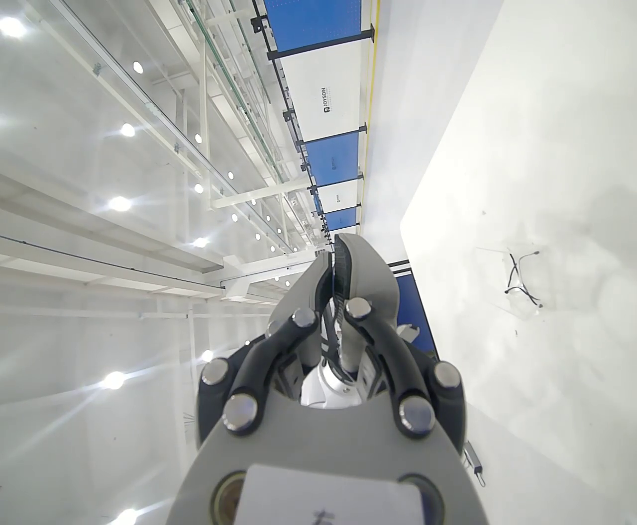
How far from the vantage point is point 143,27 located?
154.51 inches

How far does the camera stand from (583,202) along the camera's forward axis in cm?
23.2

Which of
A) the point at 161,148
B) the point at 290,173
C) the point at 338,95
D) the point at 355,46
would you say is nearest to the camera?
the point at 355,46

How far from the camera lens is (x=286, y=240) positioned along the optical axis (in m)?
7.48

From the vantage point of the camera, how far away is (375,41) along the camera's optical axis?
8.122 feet

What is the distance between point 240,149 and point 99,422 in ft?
20.49

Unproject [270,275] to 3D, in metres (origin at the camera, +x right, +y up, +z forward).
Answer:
(-1.435, -0.495, 5.967)

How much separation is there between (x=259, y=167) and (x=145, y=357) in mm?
5365

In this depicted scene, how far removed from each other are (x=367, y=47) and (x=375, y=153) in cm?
137.8

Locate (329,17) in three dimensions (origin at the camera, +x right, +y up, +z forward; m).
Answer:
(-0.008, 2.423, 2.266)

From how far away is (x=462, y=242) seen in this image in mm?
494

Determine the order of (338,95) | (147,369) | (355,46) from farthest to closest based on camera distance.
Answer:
(147,369) → (338,95) → (355,46)

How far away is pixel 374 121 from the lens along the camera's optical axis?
333.3cm

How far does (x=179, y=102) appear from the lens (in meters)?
4.87

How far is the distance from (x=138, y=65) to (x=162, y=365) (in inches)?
214.60

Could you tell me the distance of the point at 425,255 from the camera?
721mm

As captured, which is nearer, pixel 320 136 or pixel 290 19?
pixel 290 19

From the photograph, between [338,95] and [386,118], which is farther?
[338,95]

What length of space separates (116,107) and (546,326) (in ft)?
19.63

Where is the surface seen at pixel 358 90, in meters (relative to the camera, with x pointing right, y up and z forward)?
(0.408, 2.271, 3.201)

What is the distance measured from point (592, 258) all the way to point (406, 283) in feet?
5.18

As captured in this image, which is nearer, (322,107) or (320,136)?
(322,107)

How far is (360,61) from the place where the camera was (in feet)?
9.18
